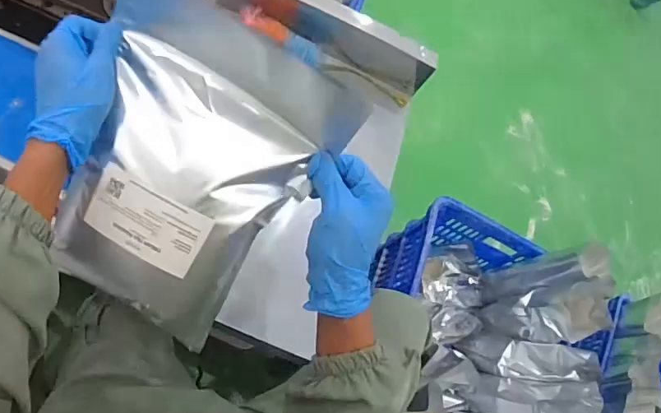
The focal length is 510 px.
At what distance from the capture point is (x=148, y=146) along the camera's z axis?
375 mm

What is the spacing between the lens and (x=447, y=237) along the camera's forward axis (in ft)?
3.30

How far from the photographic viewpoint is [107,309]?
2.216 ft

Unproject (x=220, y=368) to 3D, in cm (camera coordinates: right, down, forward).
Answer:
(-21.5, 34.3, 100.8)

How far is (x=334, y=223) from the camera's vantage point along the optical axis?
1.307 ft

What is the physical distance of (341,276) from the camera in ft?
1.33

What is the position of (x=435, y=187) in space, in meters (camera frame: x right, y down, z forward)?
(0.309, -0.049, 1.464)

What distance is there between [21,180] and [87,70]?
10.0 cm

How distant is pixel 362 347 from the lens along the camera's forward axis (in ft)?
1.37

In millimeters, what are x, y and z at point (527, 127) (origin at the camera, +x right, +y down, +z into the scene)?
(655, -228, 1549)

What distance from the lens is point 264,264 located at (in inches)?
26.35

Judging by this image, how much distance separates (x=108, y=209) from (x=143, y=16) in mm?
162

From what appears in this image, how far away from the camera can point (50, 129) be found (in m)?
0.33

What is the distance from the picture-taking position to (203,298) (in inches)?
16.82
